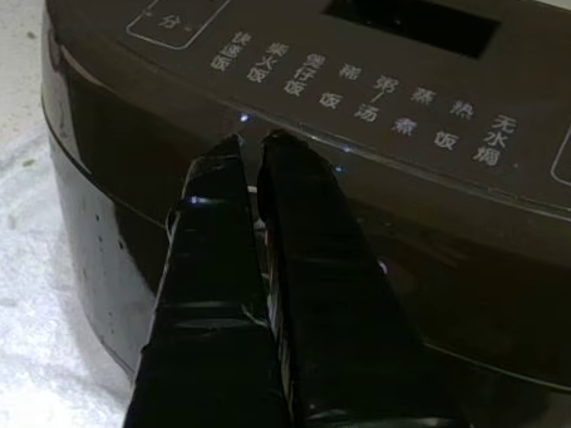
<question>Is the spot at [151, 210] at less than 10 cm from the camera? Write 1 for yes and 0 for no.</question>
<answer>0</answer>
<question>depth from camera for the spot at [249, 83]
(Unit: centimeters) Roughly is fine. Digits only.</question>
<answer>20</answer>
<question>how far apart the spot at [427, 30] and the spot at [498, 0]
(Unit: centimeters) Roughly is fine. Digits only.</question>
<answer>2</answer>
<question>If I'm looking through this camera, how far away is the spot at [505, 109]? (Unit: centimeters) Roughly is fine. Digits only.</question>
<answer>19</answer>
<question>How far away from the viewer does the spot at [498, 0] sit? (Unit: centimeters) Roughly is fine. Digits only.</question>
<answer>22</answer>
